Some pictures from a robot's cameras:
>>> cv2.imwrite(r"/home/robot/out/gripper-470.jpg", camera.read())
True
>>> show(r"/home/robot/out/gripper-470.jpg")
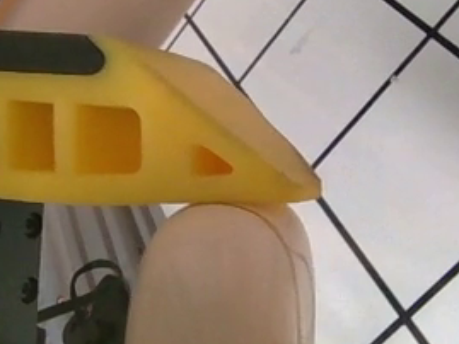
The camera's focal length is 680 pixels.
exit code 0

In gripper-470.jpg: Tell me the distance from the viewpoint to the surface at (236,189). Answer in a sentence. Measured from the camera, the surface at (236,189) is 9.7 cm away.
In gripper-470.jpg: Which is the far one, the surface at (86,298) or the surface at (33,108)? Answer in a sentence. Of the surface at (86,298) and the surface at (33,108), the one sitting further away is the surface at (86,298).
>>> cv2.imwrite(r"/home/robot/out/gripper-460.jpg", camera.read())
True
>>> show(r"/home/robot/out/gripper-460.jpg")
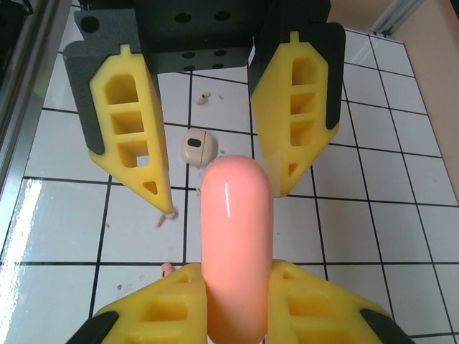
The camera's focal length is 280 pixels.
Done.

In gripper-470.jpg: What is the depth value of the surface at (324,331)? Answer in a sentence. Along the camera's viewing axis, the surface at (324,331) is 34.0 cm out.
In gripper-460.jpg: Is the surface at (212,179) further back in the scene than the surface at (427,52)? no
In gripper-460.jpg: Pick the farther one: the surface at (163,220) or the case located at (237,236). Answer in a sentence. Comparing the surface at (163,220) with the case located at (237,236), the object at greater depth is the surface at (163,220).
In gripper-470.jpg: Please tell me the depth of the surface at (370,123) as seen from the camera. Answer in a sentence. Looking through the camera, the surface at (370,123) is about 36.1 cm away.
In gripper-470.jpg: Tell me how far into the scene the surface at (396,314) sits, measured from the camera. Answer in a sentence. From the lens, the surface at (396,314) is about 31.5 cm away.
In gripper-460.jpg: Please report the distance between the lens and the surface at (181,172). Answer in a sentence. From where the picture was taken, the surface at (181,172) is about 39.7 cm away.
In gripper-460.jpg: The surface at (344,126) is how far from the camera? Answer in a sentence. From the lens, the surface at (344,126) is about 51.5 cm away.
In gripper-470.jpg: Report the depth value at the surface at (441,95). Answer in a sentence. The surface at (441,95) is at a depth of 33.6 cm.
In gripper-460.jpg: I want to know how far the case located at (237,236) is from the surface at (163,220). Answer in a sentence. The actual distance between the case located at (237,236) and the surface at (163,220) is close to 30.7 cm.
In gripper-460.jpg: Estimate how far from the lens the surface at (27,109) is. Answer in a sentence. The distance from the camera to the surface at (27,109) is 37.1 cm.
